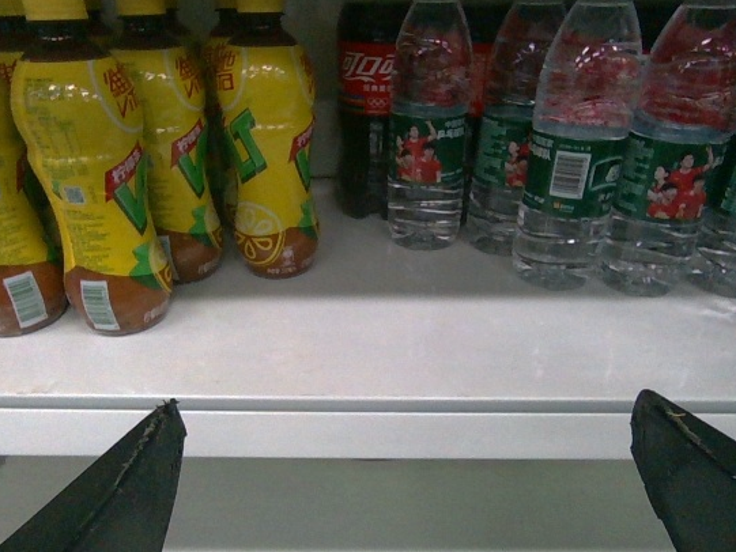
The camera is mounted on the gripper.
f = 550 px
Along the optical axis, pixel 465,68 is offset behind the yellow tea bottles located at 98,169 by 12.1 cm.
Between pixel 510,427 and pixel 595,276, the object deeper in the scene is pixel 595,276.
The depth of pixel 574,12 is 35.9 cm.
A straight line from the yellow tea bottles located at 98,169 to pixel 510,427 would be 27.4 cm long.
